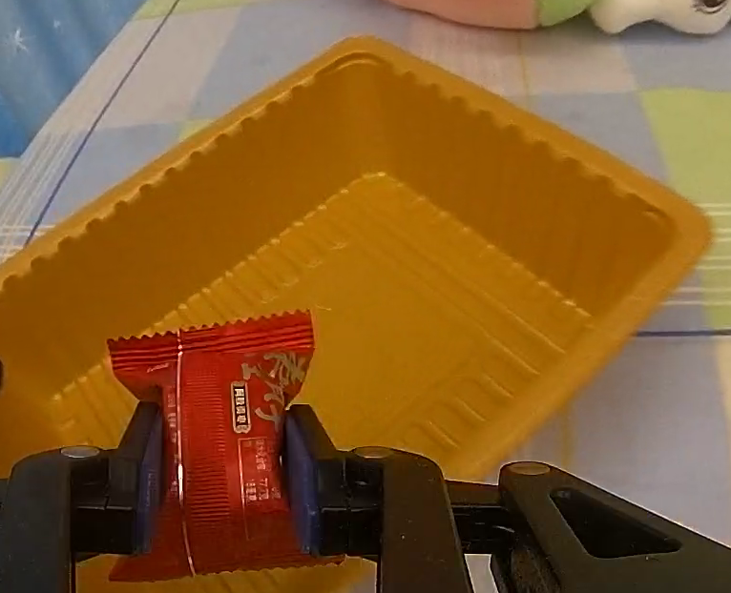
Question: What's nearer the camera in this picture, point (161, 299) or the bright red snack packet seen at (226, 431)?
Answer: The bright red snack packet seen at (226, 431)

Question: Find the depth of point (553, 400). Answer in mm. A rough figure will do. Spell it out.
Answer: Two hundred thirteen millimetres

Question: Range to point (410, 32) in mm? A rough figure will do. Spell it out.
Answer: Four hundred eighty-five millimetres

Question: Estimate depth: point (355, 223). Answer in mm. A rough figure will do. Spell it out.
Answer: Three hundred sixty-one millimetres

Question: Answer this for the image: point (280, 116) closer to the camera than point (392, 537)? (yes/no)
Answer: No

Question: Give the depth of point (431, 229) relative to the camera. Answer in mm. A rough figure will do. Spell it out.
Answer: Three hundred forty-nine millimetres

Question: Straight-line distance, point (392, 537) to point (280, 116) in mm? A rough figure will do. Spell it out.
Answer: Two hundred eighty-eight millimetres

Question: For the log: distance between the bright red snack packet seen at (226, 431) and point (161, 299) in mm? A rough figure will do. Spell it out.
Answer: Two hundred nineteen millimetres

